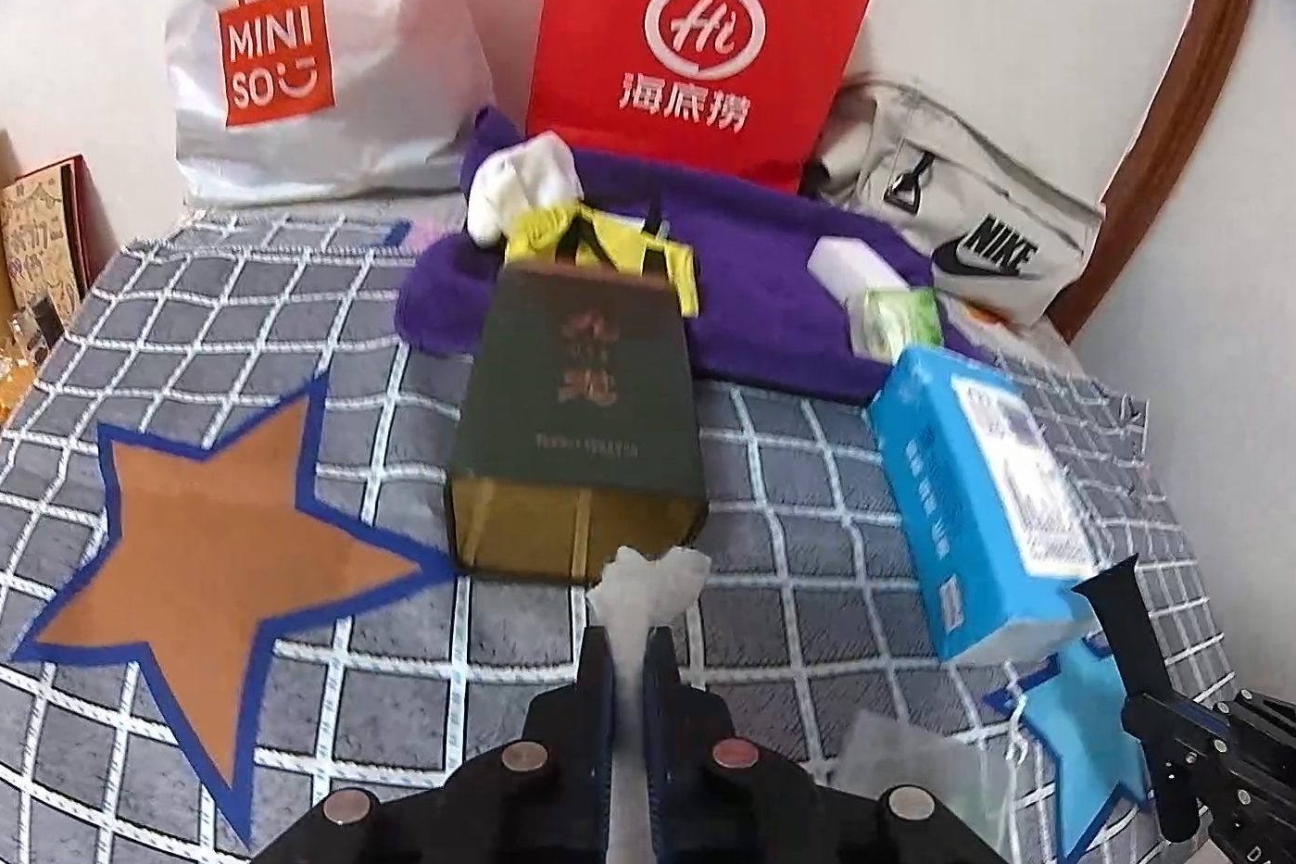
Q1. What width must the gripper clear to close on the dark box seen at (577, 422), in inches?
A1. about 3.0 inches

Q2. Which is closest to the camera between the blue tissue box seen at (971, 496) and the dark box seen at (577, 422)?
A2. the dark box

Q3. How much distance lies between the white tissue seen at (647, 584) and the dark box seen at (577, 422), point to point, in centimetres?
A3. about 6.4 centimetres

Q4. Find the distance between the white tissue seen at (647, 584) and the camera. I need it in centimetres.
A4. about 13.1 centimetres

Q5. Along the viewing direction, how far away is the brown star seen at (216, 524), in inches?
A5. about 7.3 inches

